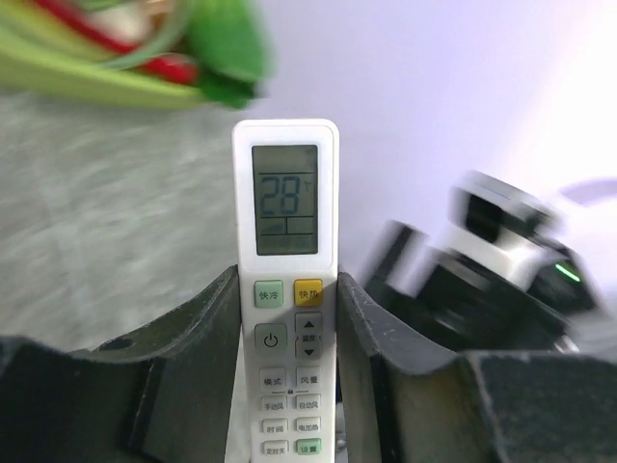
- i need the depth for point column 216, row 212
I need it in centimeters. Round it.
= 52
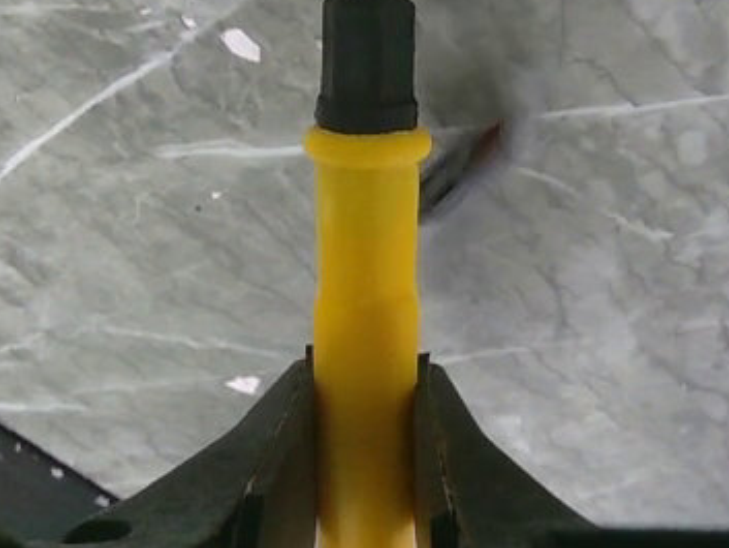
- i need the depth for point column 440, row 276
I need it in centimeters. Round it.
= 20
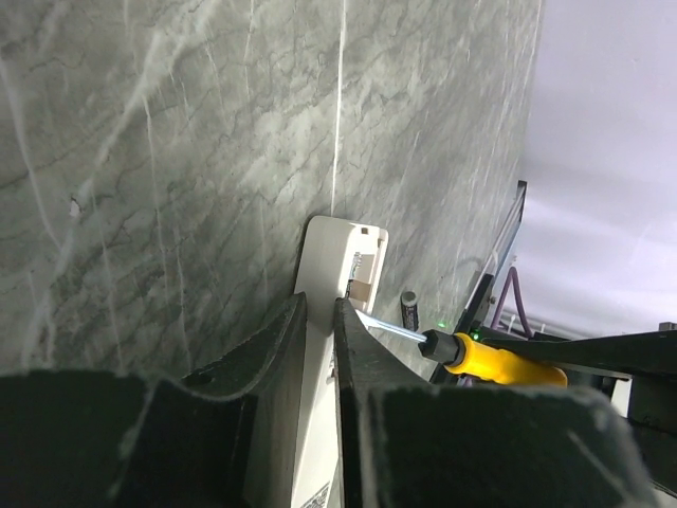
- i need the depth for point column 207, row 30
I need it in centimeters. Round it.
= 10
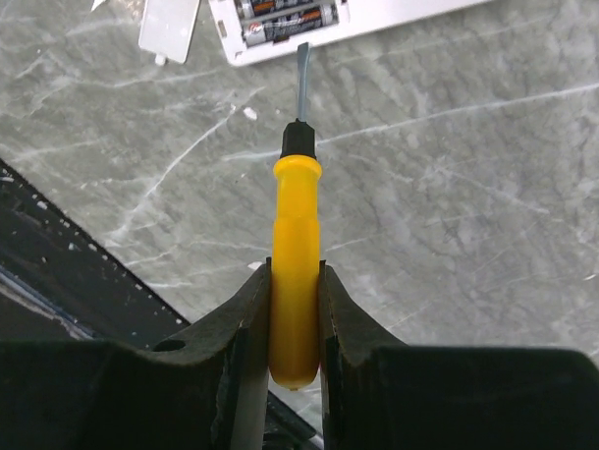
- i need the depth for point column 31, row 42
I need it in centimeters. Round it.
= 20
